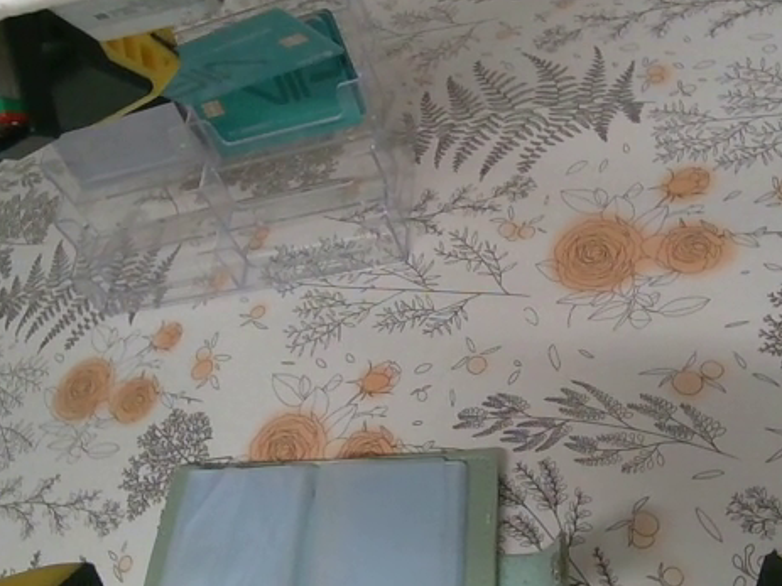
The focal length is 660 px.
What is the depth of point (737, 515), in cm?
23.5
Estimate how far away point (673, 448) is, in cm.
25.4
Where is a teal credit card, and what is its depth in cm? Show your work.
Pixel: (269, 44)
Opposite edges: (236, 24), (258, 84)
Span in pixels = sqrt((258 - 236)^2 + (84 - 24)^2) = 64 px
True span ≈ 3.1 cm
Distance from the camera = focal length * true span / span in pixels = 660 * 3.1 / 64 = 32.0 cm
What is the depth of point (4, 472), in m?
0.361
